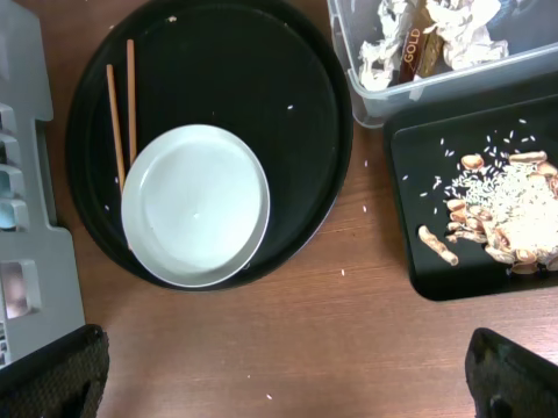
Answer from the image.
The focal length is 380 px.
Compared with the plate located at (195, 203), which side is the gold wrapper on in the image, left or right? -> right
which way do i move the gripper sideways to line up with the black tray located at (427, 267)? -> right
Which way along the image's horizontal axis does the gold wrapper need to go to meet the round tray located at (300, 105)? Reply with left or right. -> left
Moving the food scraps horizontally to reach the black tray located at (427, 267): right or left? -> left
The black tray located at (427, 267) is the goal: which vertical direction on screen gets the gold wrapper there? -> down
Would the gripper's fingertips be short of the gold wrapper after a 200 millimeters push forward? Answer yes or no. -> yes
